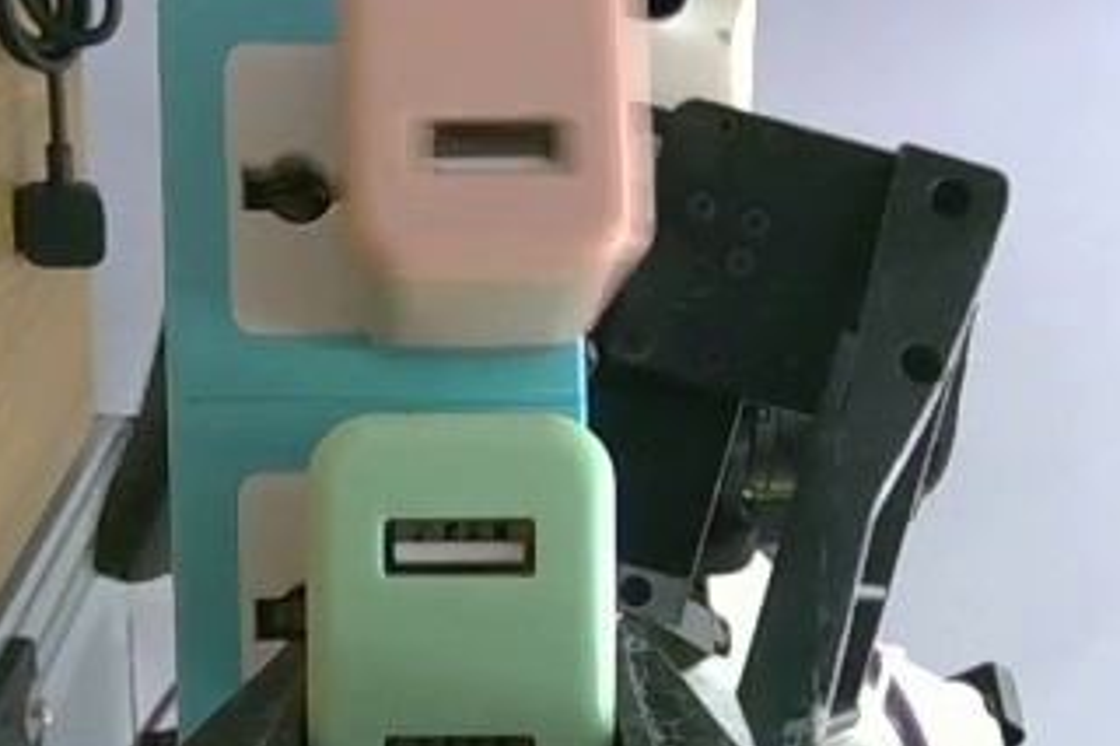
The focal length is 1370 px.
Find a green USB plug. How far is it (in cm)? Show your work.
Location: (460, 653)
Opposite edges: (306, 653), (614, 653)
Apparent size = 614 - 306 = 308 px
True size ≈ 2.5 cm
Distance = focal length * true size / apparent size = 1370 * 2.5 / 308 = 11.1 cm
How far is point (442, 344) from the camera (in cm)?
13.5
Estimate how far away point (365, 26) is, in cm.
12.0
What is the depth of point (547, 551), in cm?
11.3
